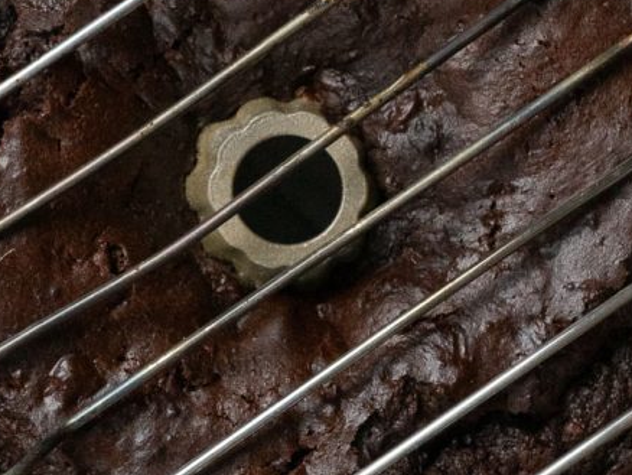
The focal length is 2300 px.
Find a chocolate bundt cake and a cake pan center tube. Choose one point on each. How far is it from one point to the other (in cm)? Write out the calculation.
Chocolate bundt cake: at (209, 282), depth ≈ 49.4 cm
Cake pan center tube: at (284, 198), depth ≈ 50.9 cm
Offset in the image plane ≈ 2.4 cm
Depth offset = 50.9 - 49.4 = 1.5 cm
Total distance = √(offset in the image plane² + depth offset²) = √(2.4² + 1.5²) = 2.8 cm
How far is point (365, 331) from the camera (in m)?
0.487
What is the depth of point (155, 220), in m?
0.486
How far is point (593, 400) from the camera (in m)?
0.485
